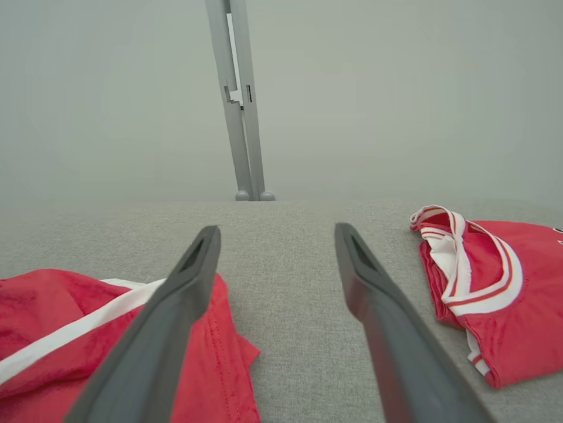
If you measured from the camera, would the jersey at (531,287) or the metal post at (241,100) be closer? -> The jersey.
Ranking point (442,91) and point (426,266) by distance from the camera, which comes out farther? -> Point (442,91).
Between the metal post at (241,100) and point (282,103), how far is it? -> 9.7 centimetres.
Which one is closer up, point (188,400) or point (160,71)? -> Point (188,400).
What's the range from the camera to point (282,103)? -> 64.4 centimetres.
How far apart are the jersey at (531,287) and point (160,71) in real space, point to point? -> 73.8 centimetres.
I want to know how far point (152,98) is from the camera. -> 67.8 centimetres.
